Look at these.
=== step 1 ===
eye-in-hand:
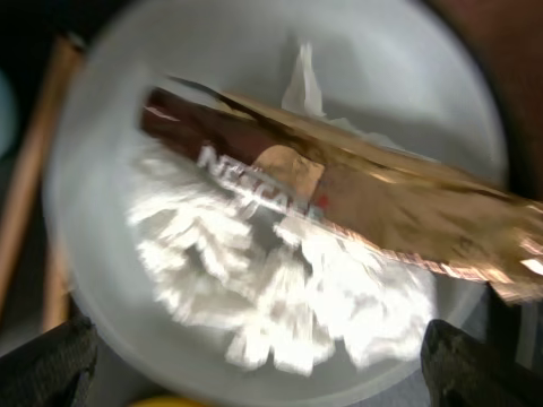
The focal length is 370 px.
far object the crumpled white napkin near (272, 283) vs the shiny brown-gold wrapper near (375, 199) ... The crumpled white napkin
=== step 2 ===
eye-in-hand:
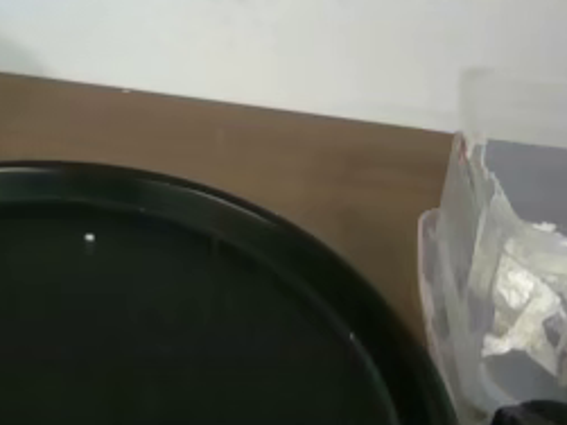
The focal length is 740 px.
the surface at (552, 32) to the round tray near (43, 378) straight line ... 17.6 in
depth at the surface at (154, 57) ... 24.1 in
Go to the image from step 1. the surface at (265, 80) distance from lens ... 6.7 in
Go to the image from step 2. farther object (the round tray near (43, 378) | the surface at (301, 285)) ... The surface at (301, 285)
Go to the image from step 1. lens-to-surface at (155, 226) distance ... 6.8 in
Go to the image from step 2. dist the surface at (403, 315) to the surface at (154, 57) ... 12.7 in
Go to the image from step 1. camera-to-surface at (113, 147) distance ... 6.9 in
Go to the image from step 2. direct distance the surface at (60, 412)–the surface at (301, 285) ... 6.0 in
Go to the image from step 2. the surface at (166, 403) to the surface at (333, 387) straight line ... 3.1 in
